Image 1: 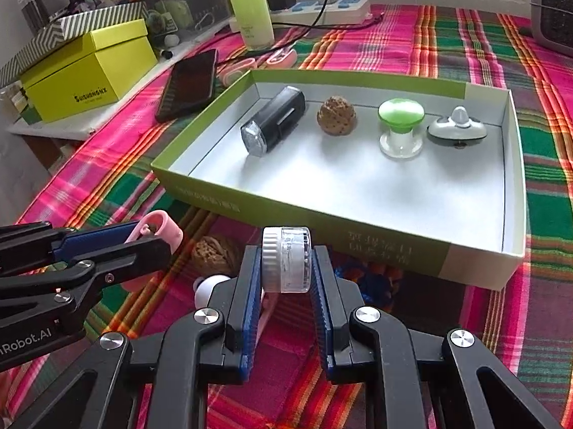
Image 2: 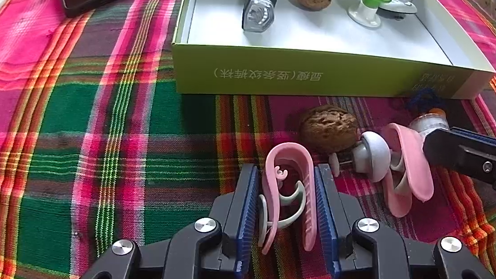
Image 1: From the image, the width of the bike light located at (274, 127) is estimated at 3.1 cm.
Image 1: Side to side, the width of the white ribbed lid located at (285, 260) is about 1.8 cm.
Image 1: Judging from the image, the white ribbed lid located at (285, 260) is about 2.6 cm long.
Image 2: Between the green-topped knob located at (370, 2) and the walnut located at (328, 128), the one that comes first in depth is the walnut.
